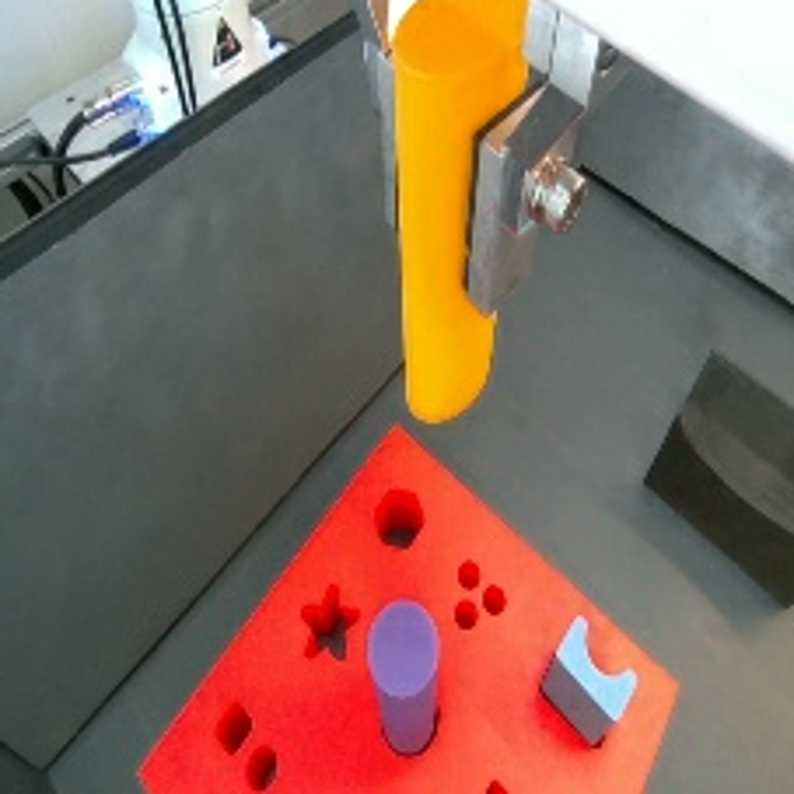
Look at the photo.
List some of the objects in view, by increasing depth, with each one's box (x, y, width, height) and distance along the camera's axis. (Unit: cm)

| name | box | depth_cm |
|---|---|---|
| purple cylinder | [367, 602, 74, 154] | 24.8 |
| light blue block | [542, 616, 95, 129] | 28.7 |
| red board with holes | [140, 430, 539, 364] | 33.0 |

